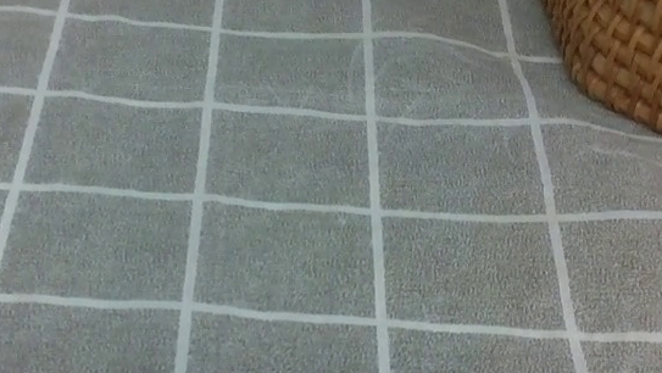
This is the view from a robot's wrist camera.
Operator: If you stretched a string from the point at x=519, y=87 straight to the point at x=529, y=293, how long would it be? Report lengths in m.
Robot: about 0.086 m
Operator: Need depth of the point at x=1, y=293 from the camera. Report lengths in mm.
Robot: about 254 mm
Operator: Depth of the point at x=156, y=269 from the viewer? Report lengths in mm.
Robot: about 265 mm
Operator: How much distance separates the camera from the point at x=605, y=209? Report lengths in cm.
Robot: about 30.3 cm
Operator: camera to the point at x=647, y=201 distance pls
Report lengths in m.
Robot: about 0.306 m
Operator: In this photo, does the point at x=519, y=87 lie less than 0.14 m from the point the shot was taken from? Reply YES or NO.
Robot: NO
